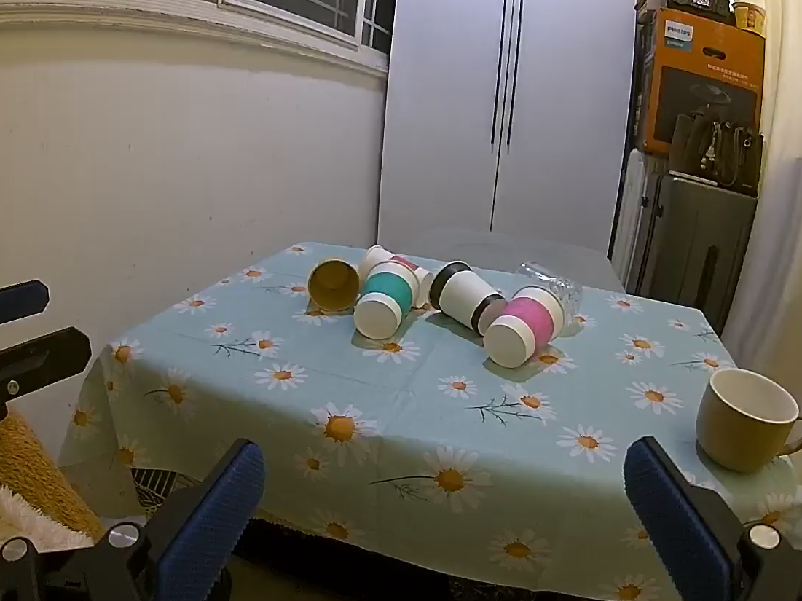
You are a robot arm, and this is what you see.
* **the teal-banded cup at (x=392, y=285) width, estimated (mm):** 62
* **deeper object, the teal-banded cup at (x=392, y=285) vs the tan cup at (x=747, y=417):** teal-banded cup
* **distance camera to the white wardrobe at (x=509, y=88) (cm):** 160.1
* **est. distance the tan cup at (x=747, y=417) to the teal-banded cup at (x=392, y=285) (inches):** 16.2
